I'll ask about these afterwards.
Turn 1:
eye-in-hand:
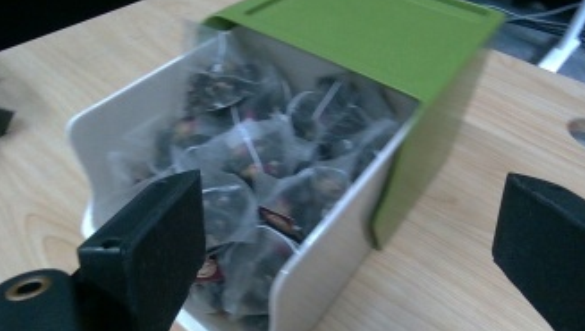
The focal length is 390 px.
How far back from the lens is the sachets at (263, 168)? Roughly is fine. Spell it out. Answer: twenty centimetres
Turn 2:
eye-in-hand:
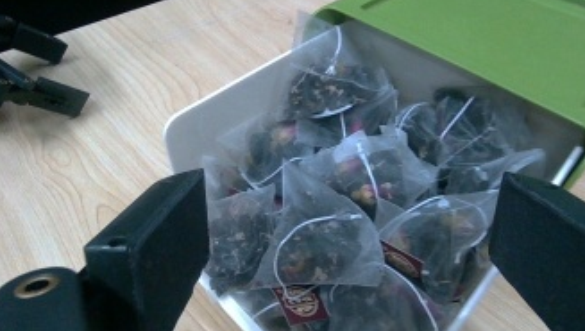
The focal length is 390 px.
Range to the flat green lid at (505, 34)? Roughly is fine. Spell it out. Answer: nineteen centimetres
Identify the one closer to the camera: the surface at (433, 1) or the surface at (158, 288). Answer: the surface at (158, 288)
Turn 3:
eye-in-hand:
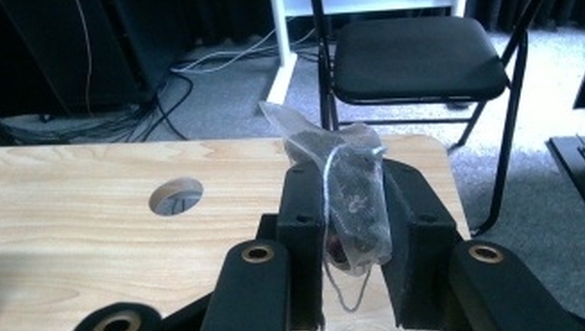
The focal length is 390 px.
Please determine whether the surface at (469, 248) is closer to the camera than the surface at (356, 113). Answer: yes
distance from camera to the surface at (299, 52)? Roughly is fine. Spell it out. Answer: one hundred ninety-six centimetres
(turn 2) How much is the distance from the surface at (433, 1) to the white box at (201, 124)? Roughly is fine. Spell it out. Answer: fifteen centimetres
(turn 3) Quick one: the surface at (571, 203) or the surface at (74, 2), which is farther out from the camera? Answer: the surface at (74, 2)
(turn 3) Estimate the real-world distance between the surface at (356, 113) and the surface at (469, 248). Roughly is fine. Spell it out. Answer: one hundred forty-three centimetres
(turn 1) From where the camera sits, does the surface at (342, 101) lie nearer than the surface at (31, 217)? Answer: yes
